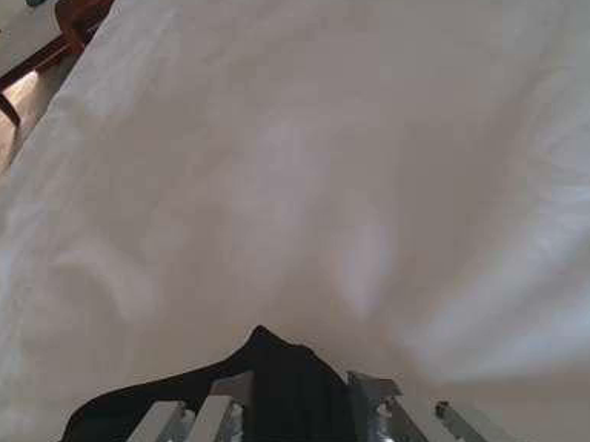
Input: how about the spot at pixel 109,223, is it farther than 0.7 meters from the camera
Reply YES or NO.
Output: NO
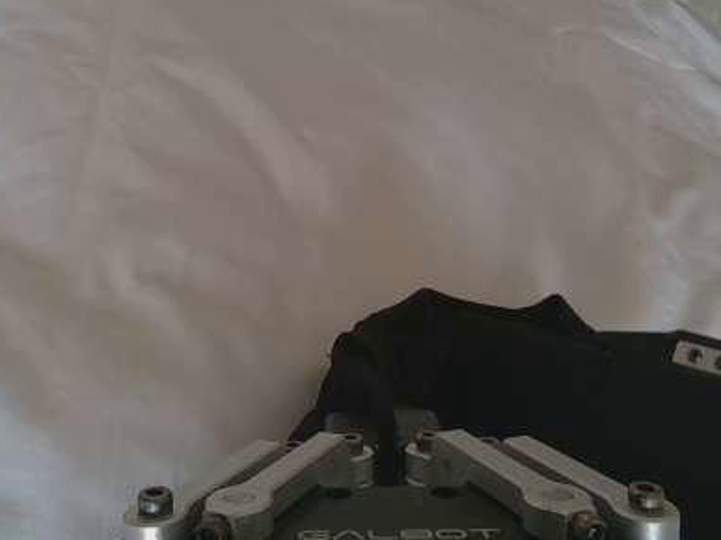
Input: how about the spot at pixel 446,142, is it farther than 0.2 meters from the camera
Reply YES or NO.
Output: YES
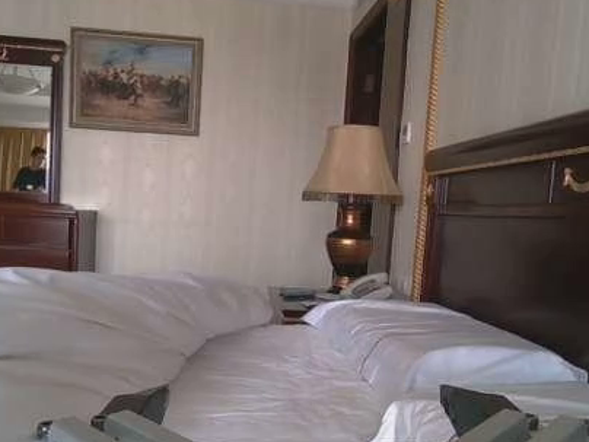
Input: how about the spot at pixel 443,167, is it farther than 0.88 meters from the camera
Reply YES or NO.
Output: YES
